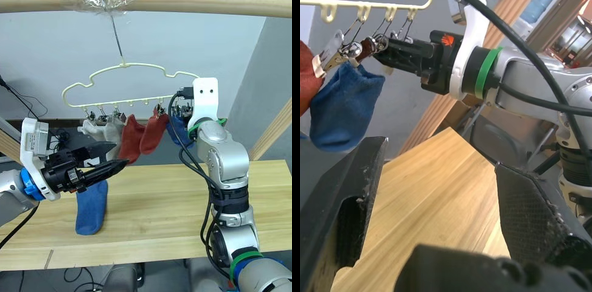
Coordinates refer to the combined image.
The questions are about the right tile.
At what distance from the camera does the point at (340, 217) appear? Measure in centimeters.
That's 5.7 centimeters.
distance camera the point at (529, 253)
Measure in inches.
2.9 inches from the camera.
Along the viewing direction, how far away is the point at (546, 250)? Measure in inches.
Maybe 2.6 inches.
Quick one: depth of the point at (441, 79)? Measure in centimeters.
Its depth is about 24.4 centimeters.
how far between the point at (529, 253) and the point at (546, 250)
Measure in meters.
Roughly 0.008 meters in a straight line.
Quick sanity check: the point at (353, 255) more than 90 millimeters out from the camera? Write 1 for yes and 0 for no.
0
